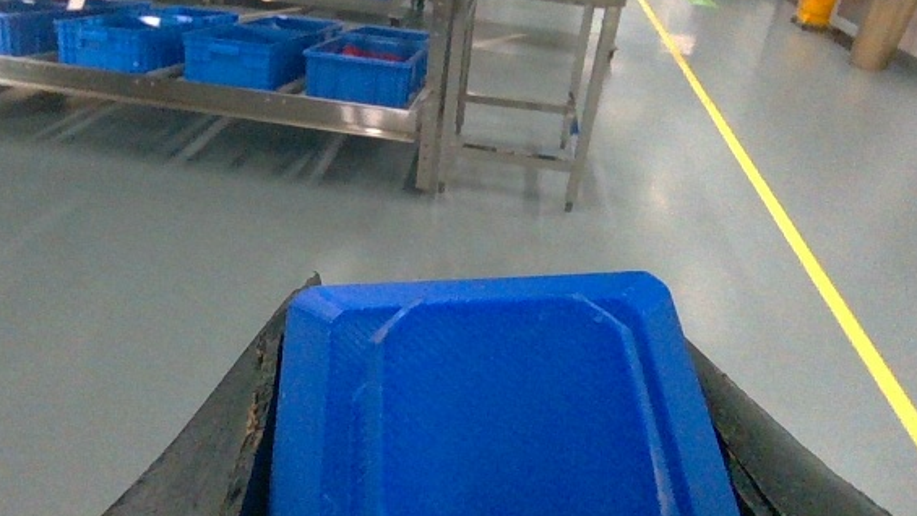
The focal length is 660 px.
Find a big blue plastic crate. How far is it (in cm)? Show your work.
Position in the image: (526, 411)
Edges: (278, 411), (706, 411)
Size in pixels = 706 - 278 = 428 px
True size ≈ 4.5 cm
Depth = focal length · true size / size in pixels = 660 · 4.5 / 428 = 6.9 cm
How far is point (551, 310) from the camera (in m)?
0.071
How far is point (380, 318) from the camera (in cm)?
7.0
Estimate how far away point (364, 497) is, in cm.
6.2
